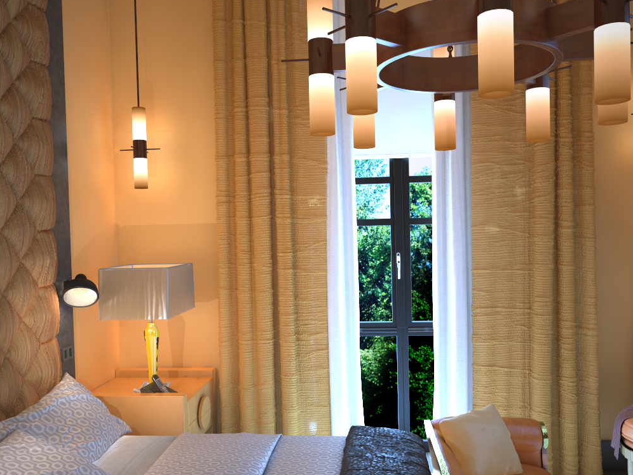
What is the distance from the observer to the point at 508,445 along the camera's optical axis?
273 centimetres

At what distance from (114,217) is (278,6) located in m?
1.82

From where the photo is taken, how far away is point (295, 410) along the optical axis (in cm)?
366

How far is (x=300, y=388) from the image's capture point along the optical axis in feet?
12.2

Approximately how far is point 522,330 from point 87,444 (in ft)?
8.55

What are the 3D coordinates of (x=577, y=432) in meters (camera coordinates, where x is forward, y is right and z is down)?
(3.51, 1.64, 1.22)

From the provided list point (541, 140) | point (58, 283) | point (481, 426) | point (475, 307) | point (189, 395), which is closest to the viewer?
point (541, 140)

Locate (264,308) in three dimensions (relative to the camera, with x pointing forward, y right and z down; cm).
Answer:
(366, -34, 46)

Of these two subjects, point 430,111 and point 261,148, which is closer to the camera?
point 261,148

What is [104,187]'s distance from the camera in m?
3.84

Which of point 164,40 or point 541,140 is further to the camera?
point 164,40

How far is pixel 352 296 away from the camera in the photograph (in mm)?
3742

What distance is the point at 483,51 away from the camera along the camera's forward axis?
140 centimetres

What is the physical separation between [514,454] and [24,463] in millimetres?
2199

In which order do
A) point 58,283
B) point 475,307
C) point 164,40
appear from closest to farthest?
point 58,283 < point 475,307 < point 164,40

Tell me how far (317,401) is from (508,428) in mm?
1307

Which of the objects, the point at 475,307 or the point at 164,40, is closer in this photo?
the point at 475,307

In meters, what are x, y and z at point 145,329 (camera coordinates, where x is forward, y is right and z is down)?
(3.48, -1.05, 0.57)

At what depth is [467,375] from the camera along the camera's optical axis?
3.62 m

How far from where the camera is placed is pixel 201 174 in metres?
3.92

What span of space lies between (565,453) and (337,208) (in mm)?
2108

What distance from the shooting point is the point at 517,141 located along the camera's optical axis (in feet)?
11.7

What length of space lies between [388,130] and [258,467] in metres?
2.48
